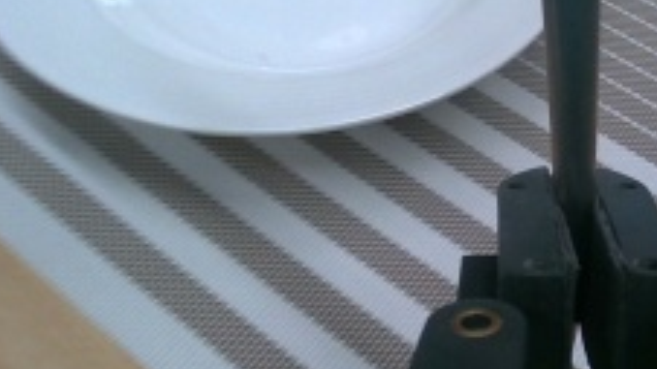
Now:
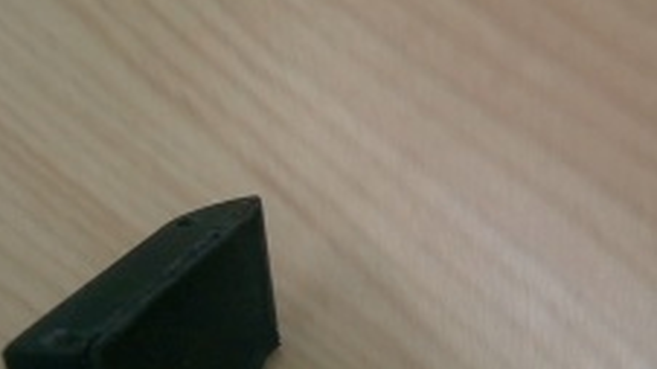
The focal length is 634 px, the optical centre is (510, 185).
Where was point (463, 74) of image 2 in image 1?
out of view
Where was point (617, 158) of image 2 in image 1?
out of view
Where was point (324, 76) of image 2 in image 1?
out of view
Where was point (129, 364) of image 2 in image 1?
on the gripper
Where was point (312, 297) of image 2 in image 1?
out of view
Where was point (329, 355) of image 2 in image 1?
out of view
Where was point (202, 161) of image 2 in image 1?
out of view
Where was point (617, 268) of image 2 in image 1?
out of view
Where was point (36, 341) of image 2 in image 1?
on the gripper
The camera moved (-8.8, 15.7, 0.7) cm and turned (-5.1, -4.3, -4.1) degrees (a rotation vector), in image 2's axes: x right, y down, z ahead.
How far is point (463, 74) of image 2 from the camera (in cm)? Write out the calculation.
Same point in image 1: out of view, so can't triangulate
Depth by eye ~ 12.4 cm
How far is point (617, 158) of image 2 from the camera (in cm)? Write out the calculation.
Same point in image 1: out of view, so can't triangulate
Depth by eye ~ 11.8 cm
